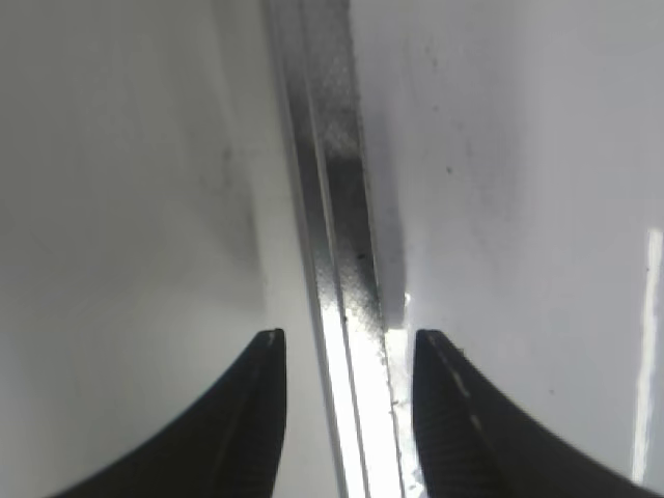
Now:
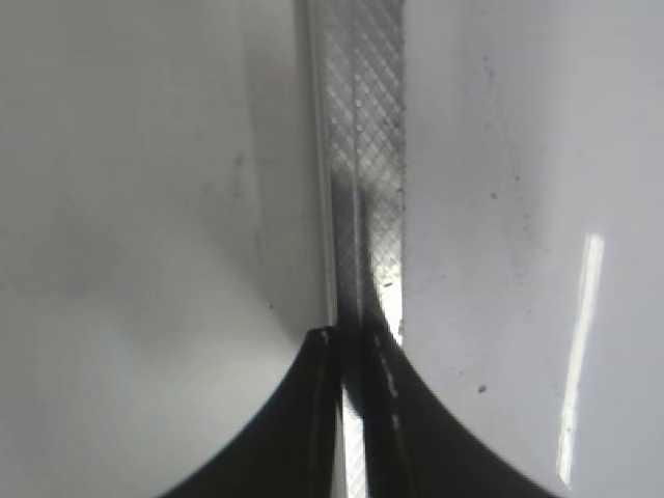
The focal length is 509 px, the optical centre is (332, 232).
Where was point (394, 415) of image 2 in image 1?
on the gripper
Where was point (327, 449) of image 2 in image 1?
on the gripper
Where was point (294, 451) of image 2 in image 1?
on the gripper
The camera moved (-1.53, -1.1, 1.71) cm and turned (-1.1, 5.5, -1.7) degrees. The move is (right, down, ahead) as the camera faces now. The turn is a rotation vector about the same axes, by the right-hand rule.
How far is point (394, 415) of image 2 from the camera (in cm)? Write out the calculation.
Same point in image 1: it moves with the camera, so can't triangulate
Depth by eye ≈ 8.1 cm
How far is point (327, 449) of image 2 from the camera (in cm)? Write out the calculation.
Same point in image 1: it moves with the camera, so can't triangulate
Depth by eye ≈ 7.2 cm
